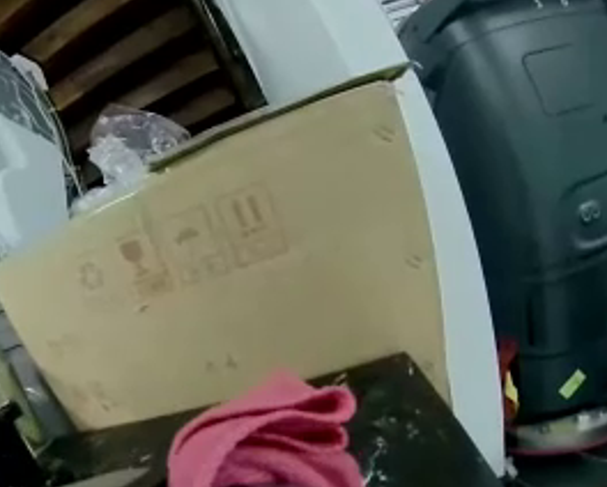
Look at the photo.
Input: Give me the range from the camera to the surface at (375, 350). In m, please.
Output: Approx. 0.372 metres.
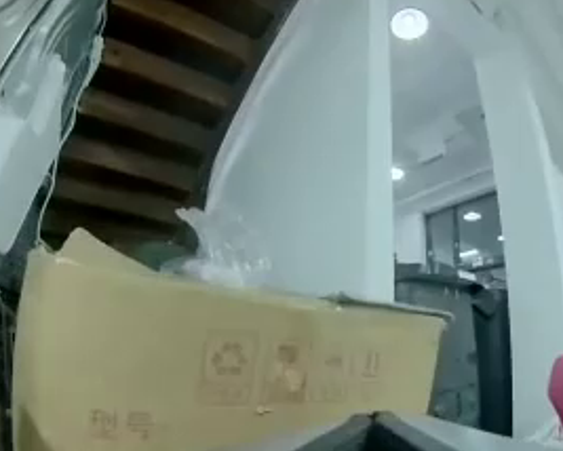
Input: Give me the range from the camera to the surface at (292, 190). In m, please.
Output: Approx. 1.177 metres.
